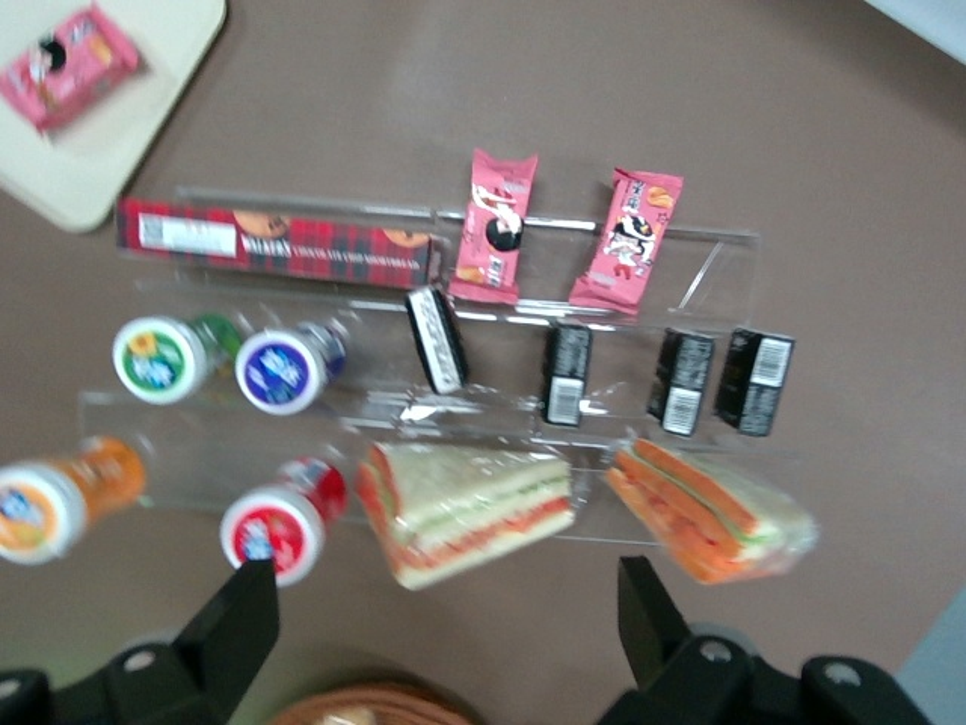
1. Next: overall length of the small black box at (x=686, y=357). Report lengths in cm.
~7.0 cm
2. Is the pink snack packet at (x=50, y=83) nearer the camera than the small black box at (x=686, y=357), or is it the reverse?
the small black box
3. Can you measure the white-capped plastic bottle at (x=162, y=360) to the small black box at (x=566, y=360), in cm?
~27.1 cm
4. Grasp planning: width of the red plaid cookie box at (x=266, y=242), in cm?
~4.4 cm
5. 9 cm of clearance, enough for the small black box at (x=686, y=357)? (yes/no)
yes
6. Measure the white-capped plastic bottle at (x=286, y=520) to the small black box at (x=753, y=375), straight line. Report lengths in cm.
~32.2 cm
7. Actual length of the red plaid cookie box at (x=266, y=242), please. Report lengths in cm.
~24.2 cm
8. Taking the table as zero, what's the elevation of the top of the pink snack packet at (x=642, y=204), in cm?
~6.9 cm
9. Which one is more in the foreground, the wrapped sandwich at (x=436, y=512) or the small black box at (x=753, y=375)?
the wrapped sandwich
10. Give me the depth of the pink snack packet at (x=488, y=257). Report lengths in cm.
~47.2 cm
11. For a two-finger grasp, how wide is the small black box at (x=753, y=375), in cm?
~4.5 cm
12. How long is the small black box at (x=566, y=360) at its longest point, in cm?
~7.1 cm
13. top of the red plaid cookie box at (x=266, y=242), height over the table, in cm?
~11.3 cm
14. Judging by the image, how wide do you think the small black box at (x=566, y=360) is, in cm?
~2.9 cm
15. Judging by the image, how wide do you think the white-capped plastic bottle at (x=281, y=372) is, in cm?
~5.5 cm
